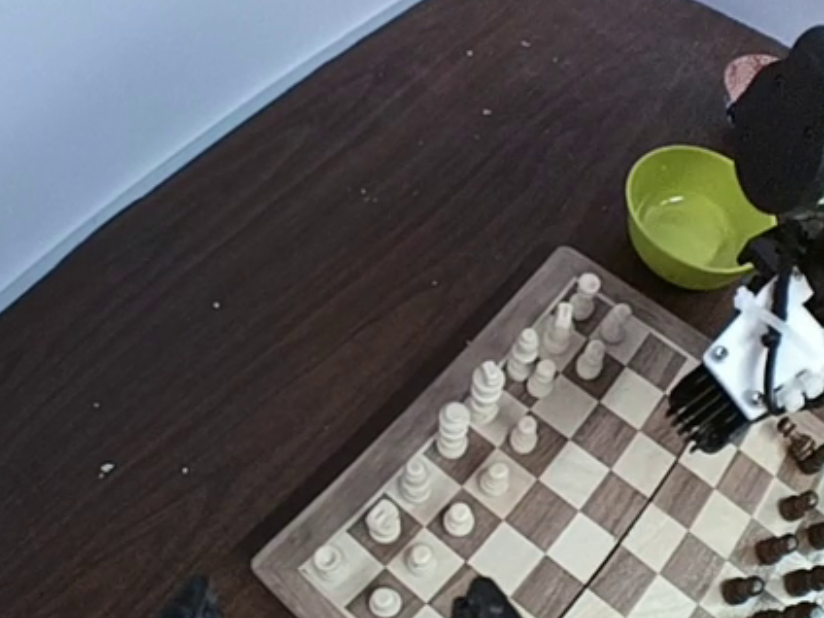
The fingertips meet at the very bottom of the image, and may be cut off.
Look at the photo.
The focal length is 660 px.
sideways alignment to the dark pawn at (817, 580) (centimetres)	right by 24.9
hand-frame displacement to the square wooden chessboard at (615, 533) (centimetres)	right by 15.0, down by 17.3 and forward by 16.5
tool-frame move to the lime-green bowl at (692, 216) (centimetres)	right by 26.3, down by 5.8 and forward by 35.4
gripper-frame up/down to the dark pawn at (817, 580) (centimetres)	down by 16.3
